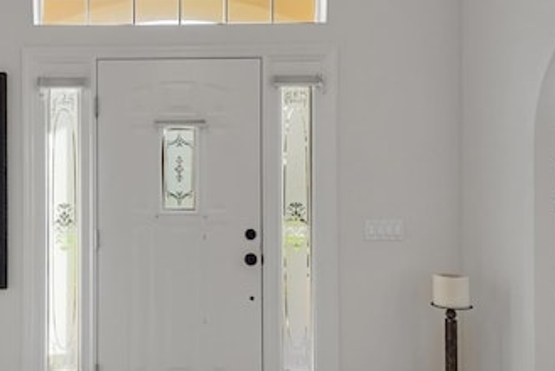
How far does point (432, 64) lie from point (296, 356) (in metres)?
1.85

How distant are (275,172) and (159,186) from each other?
2.21 feet

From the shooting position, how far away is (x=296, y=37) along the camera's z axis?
11.1 ft

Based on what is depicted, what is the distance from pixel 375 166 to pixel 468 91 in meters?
0.65

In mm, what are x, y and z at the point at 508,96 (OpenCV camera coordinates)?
(1106, -431, 3050)

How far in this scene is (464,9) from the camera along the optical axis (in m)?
3.49

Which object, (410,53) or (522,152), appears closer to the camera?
(522,152)

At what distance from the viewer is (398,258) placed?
3427 mm

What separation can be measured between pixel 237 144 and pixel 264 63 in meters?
0.49

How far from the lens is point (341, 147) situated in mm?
3390

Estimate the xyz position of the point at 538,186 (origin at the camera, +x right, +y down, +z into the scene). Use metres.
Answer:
(1.17, 0.01, 2.86)

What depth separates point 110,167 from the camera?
3211 mm

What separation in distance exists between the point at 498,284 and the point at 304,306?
1.01 meters

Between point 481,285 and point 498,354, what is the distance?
365mm

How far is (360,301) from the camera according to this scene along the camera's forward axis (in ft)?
11.1

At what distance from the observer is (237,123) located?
3316 mm

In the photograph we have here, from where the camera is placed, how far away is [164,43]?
3270 mm

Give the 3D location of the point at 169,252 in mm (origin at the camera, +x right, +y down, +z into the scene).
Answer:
(-628, 384, 3256)

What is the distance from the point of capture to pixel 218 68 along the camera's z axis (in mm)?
3307
